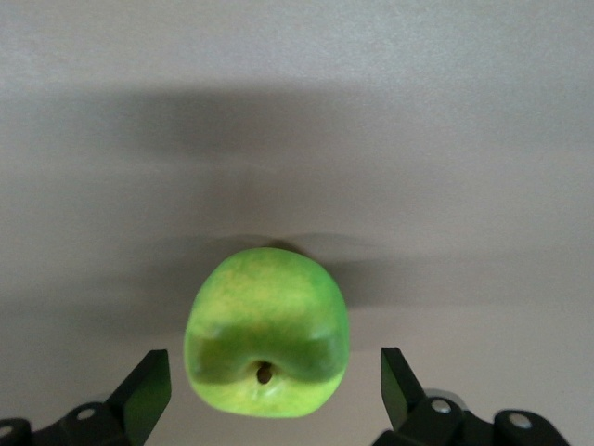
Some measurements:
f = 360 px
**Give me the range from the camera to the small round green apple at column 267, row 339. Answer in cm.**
I'd say 14.8 centimeters.

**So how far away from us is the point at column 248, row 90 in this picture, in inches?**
Roughly 6.8 inches.

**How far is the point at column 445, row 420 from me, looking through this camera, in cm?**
Roughly 9.7 centimeters.

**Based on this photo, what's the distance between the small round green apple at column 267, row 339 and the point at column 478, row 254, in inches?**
About 5.2 inches.

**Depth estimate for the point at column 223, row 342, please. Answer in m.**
Close to 0.151 meters.

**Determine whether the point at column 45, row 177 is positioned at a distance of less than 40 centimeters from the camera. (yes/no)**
Yes.

